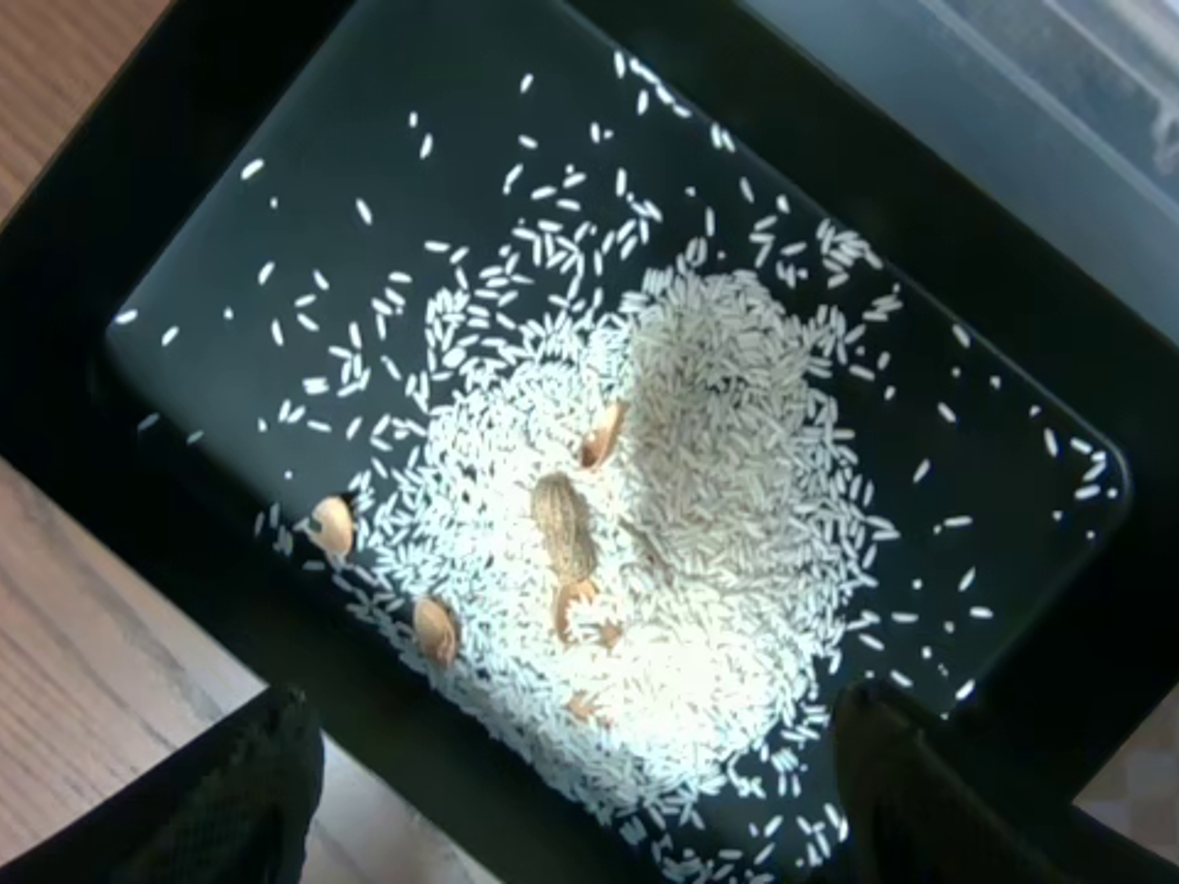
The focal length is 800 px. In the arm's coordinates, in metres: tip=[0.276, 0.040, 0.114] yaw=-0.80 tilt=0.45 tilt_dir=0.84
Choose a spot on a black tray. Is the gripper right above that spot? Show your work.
Black tray: at (1177, 575)
Where the gripper would land: (576, 573)
Error right in the image ≈ 0.142 m
Error up in the image ≈ 0.004 m
Image right, in the arm's axes = (cos(yaw), sin(yaw)) = (cos(-0.80), sin(-0.80)) = (0.697, -0.717)
Image up, in the arm's axes = (-sin(yaw), cos(yaw)) = (0.717, 0.697)
Move = error right × image right + error up × image up = 0.142 × (0.697, -0.717) + 0.004 × (0.717, 0.697) = (0.102, -0.099) m
Goal = tip + move = (0.276, 0.040) + (0.102, -0.099) = (0.378, -0.059) m
Length of the move = √(0.102² + (-0.099)²) = 0.142 m
Lined up (within 0.02 m)? 0.142 ≥ 0.02, so no
